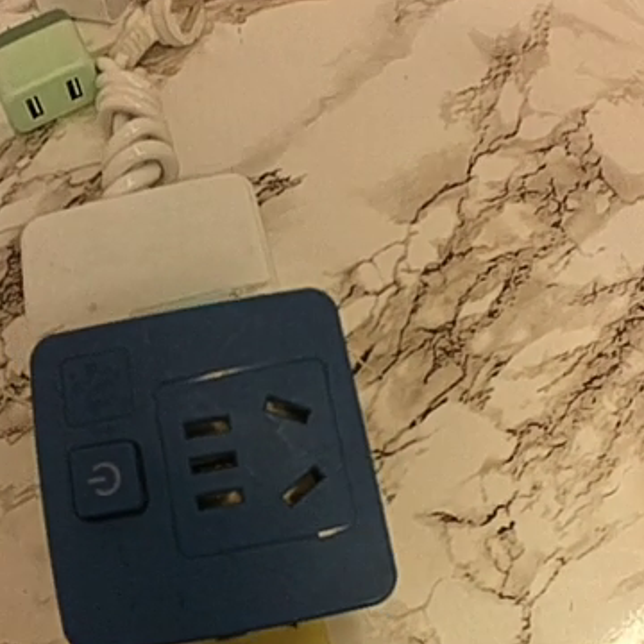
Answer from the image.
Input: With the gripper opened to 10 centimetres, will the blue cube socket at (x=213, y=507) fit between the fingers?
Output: Yep.
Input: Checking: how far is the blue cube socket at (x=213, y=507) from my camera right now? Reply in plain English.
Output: The blue cube socket at (x=213, y=507) lies at roughly 10.0 centimetres from the camera.
